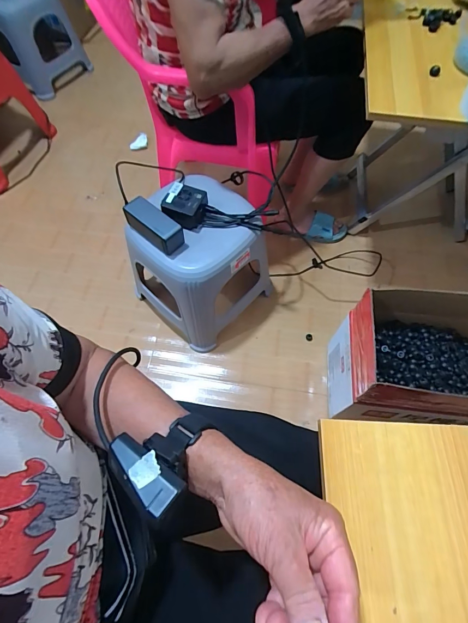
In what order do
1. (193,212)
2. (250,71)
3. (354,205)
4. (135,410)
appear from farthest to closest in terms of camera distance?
(354,205)
(193,212)
(250,71)
(135,410)

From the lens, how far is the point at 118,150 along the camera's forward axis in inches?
50.92

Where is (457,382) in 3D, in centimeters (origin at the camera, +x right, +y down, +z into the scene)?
(46.6, 14.8, 70.3)

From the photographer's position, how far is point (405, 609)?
0.287 m

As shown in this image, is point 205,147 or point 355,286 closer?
point 205,147

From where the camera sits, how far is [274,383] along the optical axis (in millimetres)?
871

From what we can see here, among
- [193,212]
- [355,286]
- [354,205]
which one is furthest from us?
[354,205]

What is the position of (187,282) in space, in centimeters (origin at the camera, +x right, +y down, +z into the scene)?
(-9.4, -5.9, 68.3)

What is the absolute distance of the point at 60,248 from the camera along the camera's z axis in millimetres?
1075

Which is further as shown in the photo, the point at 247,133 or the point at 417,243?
the point at 417,243

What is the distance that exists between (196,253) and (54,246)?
63.4 cm

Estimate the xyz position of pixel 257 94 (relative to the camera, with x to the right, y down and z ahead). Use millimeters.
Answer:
(55, -503, 781)

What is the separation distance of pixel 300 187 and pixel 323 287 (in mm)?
299

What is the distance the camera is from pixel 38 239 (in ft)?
3.660

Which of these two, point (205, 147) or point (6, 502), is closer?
point (6, 502)

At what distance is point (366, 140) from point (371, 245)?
0.495 meters

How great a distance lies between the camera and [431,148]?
107.1 centimetres

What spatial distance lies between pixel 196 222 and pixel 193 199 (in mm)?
47

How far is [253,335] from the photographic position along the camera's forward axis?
923 millimetres

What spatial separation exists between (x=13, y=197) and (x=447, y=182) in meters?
1.482

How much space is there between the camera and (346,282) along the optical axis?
0.993 meters

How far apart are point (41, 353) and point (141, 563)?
0.726 feet

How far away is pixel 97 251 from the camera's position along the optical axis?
1.061 m
